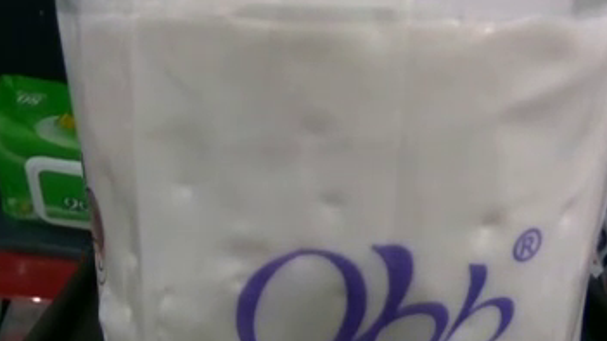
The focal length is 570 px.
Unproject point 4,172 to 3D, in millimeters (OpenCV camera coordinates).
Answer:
(-216, 1, 398)

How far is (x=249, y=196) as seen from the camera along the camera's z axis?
0.197 feet

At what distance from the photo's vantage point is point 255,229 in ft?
0.202

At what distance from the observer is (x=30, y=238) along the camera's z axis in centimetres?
43.4

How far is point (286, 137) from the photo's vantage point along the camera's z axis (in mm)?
58

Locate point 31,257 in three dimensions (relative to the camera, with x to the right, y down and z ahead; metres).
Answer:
(-0.213, 0.068, 0.428)

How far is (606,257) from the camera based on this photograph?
21.00 inches

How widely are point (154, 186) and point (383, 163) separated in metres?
0.025

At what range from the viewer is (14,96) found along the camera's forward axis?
15.85 inches

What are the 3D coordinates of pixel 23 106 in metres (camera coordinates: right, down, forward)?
(-0.200, -0.045, 0.397)

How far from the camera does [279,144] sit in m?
0.058

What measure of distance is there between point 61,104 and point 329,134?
39.8cm

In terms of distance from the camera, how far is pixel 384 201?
6.1 centimetres

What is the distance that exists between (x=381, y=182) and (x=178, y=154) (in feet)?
0.070

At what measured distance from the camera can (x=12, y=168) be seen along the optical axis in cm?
39.5
